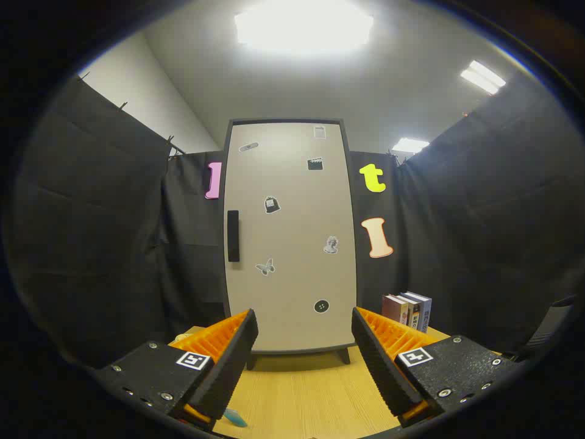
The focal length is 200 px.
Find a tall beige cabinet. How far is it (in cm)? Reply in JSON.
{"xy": [289, 244], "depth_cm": 49.5}
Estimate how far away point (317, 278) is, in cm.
48.9
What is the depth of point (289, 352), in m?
0.444
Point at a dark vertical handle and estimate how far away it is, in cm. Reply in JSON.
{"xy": [233, 236], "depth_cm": 46.8}
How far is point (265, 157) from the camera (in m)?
0.526
